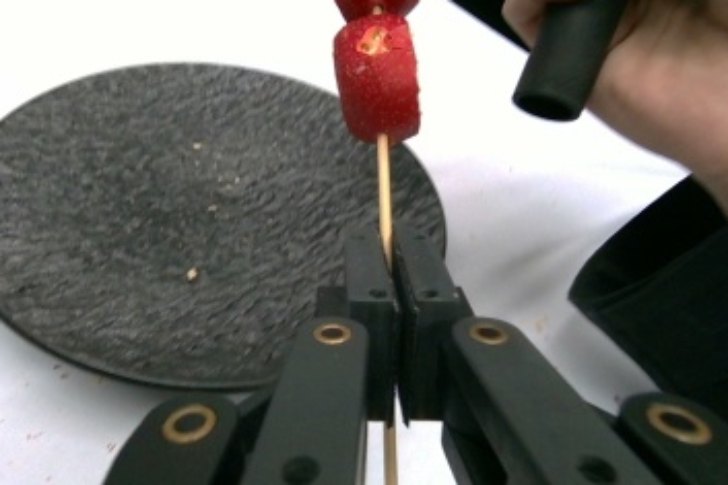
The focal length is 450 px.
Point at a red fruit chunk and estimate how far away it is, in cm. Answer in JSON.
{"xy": [372, 52], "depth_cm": 9.7}
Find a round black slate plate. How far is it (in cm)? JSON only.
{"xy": [166, 170], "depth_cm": 21.9}
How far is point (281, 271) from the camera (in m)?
0.193
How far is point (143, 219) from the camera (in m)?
0.195
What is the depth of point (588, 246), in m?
0.272
